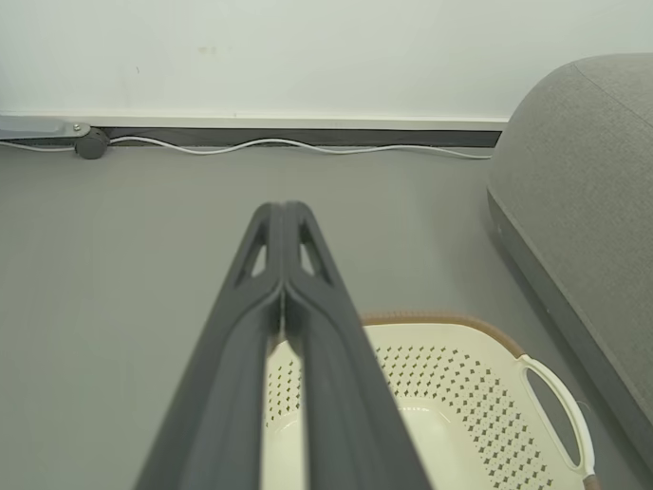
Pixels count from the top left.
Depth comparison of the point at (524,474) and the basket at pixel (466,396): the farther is the basket at pixel (466,396).
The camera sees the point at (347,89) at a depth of 85.3 centimetres.
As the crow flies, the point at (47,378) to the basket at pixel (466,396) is 49.1 centimetres.
